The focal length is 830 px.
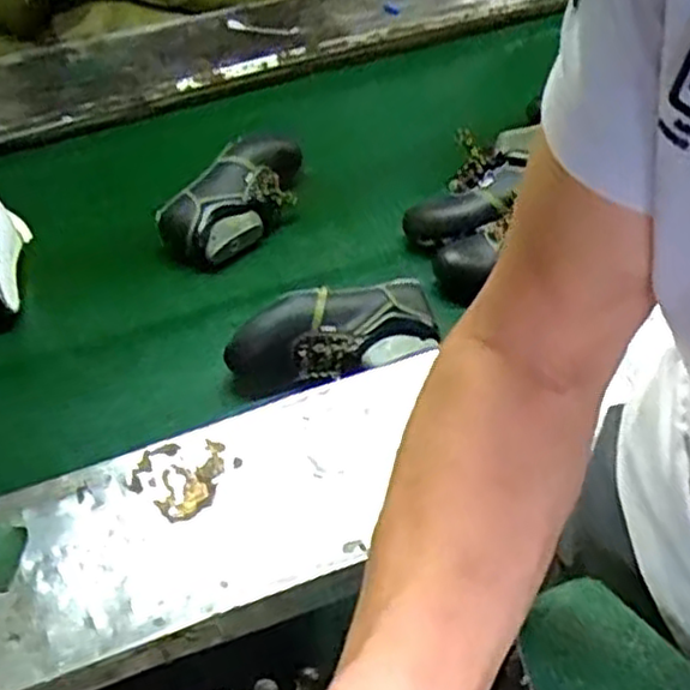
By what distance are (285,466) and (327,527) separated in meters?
0.088

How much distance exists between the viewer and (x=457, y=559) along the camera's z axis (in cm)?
35.3

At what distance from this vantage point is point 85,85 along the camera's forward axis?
1.436 meters

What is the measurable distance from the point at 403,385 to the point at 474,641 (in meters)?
0.629

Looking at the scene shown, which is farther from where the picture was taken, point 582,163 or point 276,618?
point 276,618

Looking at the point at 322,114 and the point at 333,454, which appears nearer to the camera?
the point at 333,454

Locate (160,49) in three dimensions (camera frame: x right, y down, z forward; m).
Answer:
(-0.315, -0.495, 1.450)

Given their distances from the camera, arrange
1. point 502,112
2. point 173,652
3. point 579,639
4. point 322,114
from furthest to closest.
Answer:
point 502,112
point 322,114
point 173,652
point 579,639

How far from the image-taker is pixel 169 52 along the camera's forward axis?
1.454 meters

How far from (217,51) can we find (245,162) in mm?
325

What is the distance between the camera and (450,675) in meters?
0.338

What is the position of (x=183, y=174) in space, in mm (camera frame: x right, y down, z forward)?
(-295, -305, 1531)

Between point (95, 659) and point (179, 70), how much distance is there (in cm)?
102.6

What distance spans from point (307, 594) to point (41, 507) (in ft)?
0.991

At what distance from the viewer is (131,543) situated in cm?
82.6

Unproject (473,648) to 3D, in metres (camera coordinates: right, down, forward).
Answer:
(0.055, 0.131, 0.347)

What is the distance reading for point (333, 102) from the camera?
1.382 metres

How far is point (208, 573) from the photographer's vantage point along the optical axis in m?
0.799

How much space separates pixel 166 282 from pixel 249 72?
49.4cm

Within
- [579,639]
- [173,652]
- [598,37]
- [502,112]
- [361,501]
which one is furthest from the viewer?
[502,112]

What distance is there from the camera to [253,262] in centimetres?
121.6

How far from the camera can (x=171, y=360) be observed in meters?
1.081

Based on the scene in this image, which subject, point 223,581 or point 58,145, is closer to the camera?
point 223,581
